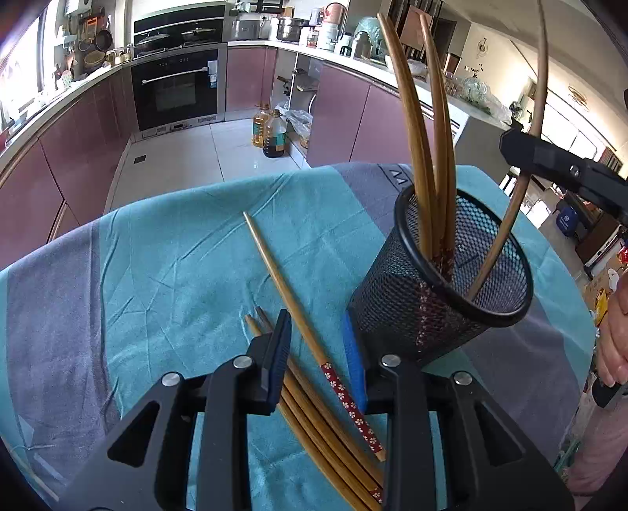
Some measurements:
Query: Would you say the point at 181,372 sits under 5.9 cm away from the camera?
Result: No
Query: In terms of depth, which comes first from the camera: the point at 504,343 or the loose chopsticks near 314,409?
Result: The closer one is the loose chopsticks near 314,409.
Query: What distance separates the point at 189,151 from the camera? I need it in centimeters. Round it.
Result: Maybe 152 cm.
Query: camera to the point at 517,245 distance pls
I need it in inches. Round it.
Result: 4 in.
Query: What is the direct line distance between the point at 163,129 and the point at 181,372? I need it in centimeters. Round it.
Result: It comes to 231 cm.
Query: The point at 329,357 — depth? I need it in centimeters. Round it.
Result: Approximately 15 cm.
